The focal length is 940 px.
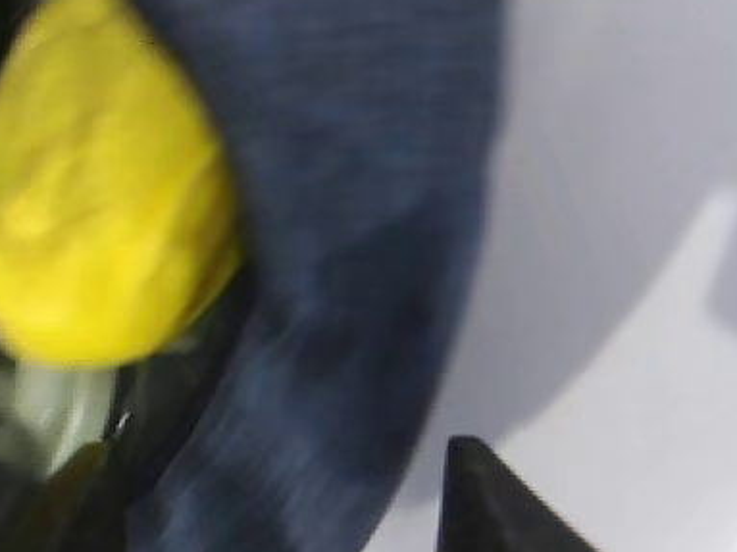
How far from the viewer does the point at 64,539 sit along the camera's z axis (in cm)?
8.8

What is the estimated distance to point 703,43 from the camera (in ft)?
0.611

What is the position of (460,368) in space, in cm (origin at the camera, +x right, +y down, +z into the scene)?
(2.1, 2.1, 21.6)

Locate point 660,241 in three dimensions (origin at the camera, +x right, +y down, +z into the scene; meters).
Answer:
(0.055, -0.006, 0.186)

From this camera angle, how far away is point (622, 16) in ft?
0.656

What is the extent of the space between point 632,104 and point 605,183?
0.053 feet

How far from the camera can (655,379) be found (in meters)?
0.183

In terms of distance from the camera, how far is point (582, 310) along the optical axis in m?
0.196

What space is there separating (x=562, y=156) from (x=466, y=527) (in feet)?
0.389

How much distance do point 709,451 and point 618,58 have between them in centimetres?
7.9

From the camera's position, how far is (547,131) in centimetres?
20.8

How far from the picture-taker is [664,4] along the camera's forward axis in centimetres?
19.4

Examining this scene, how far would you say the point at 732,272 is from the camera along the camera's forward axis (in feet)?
0.576

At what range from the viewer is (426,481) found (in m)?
0.217

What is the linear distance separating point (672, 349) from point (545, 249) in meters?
0.035

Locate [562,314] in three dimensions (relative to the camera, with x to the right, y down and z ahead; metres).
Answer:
(0.040, 0.008, 0.199)

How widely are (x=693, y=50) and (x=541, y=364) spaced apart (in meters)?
0.067
